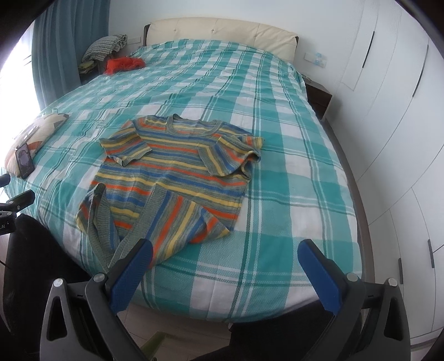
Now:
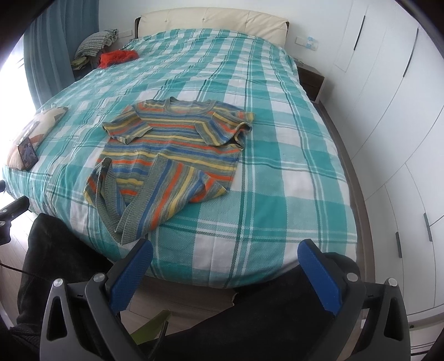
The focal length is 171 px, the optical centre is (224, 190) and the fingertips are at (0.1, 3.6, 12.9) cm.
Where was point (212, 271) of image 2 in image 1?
[210, 311]
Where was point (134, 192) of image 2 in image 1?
[128, 226]
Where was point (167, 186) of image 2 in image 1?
[165, 222]
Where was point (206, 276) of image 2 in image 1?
[203, 314]
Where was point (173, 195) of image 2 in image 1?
[171, 234]
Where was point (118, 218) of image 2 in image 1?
[111, 252]
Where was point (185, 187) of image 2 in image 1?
[185, 225]
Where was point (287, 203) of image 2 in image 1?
[294, 244]
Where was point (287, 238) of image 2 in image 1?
[291, 282]
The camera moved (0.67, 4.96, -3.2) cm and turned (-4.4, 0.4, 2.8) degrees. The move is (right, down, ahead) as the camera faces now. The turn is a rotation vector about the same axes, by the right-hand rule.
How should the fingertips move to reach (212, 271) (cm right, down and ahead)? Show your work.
Same point in image 1: (210, 311)
Lens distortion: too large to triangulate
Depth by eye ≈ 30.9 cm
Right of the camera ≈ -2.4 cm
Down from the camera ≈ 15.8 cm
From the fingertips = (right, down, depth) - fingertips = (-2.4, 15.8, 30.9) - (0.1, 3.6, 12.9) = (-2.5, 12.2, 18.0) cm
Between the fingers? no
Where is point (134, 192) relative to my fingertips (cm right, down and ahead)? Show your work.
Same point in image 1: (128, 226)
Lens distortion: too large to triangulate
Depth by eye ≈ 31.7 cm
Right of the camera ≈ -18.6 cm
Down from the camera ≈ 0.4 cm
From the fingertips = (right, down, depth) - fingertips = (-18.6, 0.4, 31.7) - (0.1, 3.6, 12.9) = (-18.7, -3.2, 18.8) cm
Between the fingers? no
